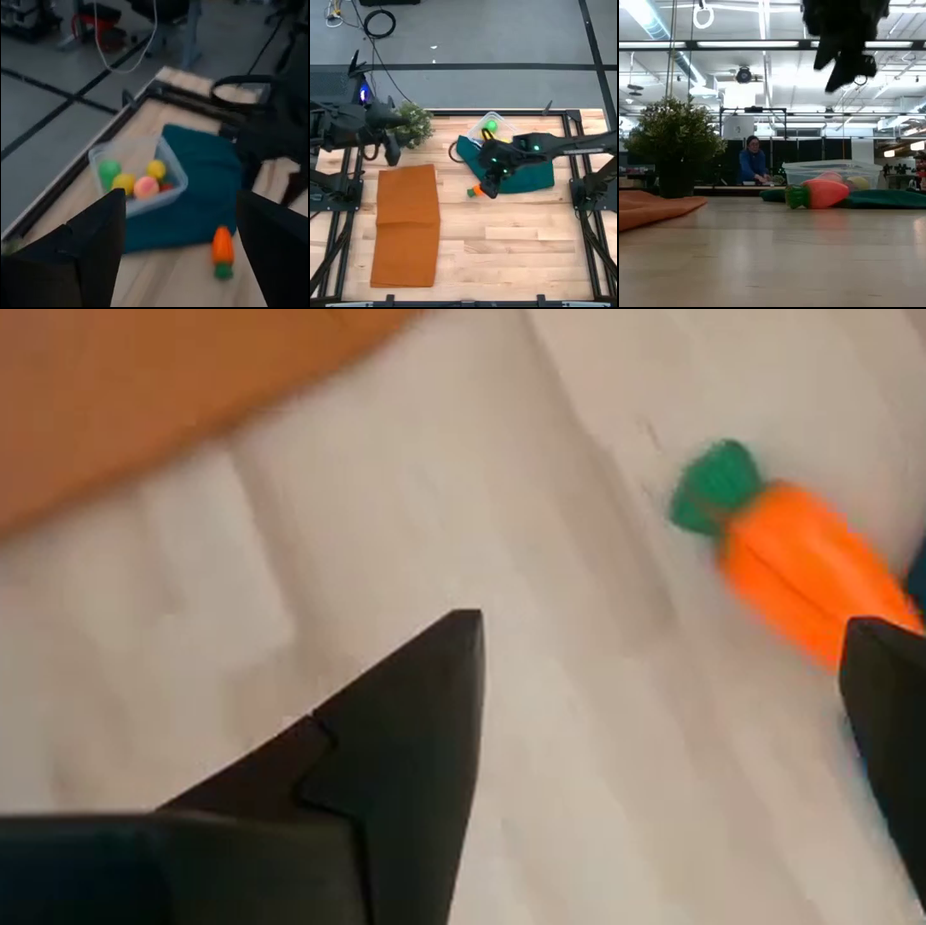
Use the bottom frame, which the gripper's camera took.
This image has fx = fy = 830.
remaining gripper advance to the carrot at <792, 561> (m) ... 0.120
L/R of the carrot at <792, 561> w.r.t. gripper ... right
